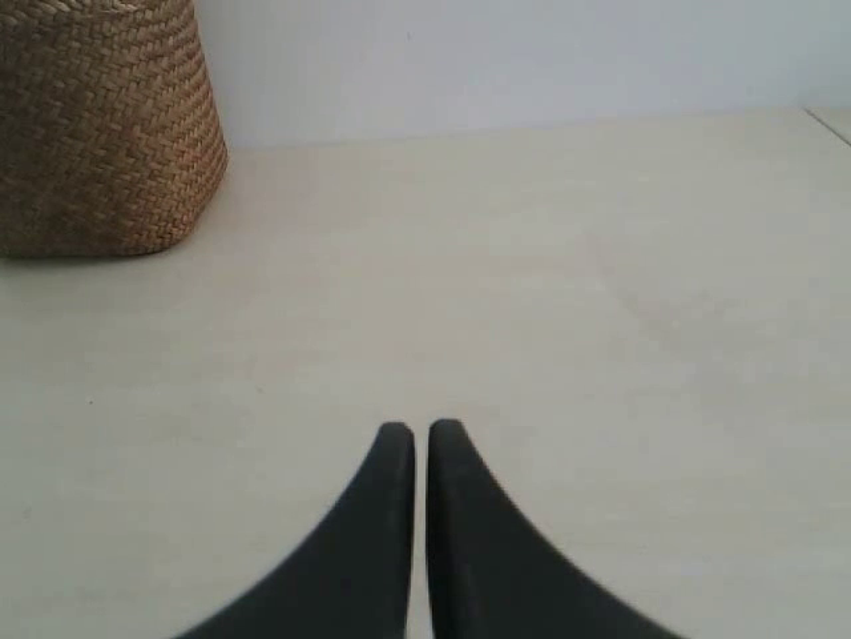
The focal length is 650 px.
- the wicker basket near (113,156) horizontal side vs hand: left
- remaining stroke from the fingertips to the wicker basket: 38 cm
